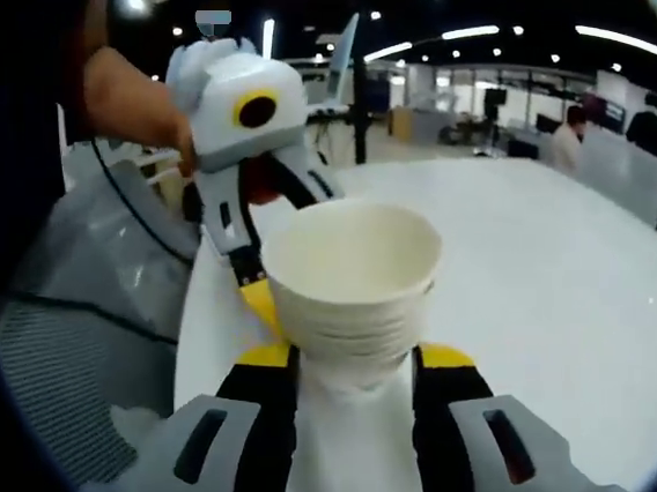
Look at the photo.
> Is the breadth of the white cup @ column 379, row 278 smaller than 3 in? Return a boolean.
True
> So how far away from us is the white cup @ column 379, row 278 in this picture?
Roughly 3.0 in.
